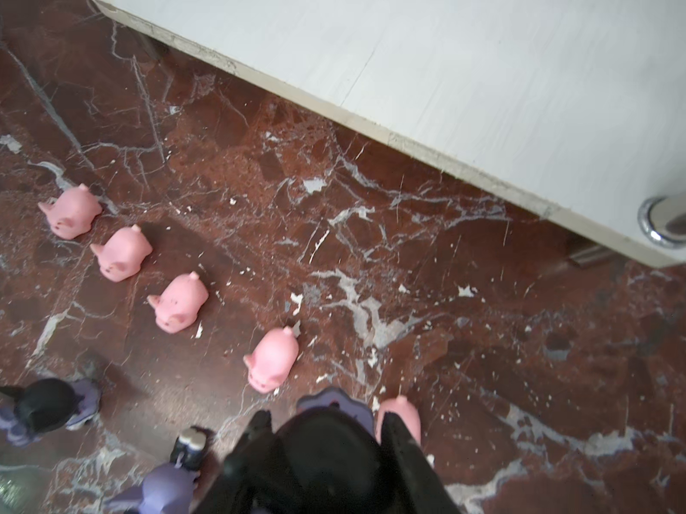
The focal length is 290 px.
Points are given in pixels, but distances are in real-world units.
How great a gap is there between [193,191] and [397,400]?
0.812 feet

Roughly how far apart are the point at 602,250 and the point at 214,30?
0.340m

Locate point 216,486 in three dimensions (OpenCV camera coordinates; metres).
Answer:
(-0.028, 0.048, 0.063)

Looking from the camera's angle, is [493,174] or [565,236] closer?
[493,174]

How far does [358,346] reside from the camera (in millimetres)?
236

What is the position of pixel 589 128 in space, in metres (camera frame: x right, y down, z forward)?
(0.161, -0.079, 0.204)

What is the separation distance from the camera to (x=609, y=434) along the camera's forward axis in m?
0.220

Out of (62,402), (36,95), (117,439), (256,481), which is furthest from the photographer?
(36,95)

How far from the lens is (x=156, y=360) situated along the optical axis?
9.29 inches

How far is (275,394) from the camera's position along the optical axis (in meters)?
0.228

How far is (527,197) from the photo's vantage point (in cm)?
19.9

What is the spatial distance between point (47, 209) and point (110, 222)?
1.86 inches

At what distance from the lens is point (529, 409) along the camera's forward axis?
22.4cm

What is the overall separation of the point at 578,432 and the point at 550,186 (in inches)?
6.52

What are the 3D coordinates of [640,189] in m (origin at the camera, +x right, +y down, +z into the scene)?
(0.182, -0.039, 0.194)

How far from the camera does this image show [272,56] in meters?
0.227

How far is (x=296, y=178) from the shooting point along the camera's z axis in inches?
10.76

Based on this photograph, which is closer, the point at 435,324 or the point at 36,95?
the point at 435,324

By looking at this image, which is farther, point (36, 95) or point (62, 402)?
point (36, 95)

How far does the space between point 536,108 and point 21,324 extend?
452mm

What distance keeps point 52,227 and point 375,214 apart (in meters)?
0.292

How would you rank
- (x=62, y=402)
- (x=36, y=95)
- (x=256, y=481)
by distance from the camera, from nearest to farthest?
(x=256, y=481), (x=62, y=402), (x=36, y=95)

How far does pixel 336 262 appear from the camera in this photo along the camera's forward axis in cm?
25.3
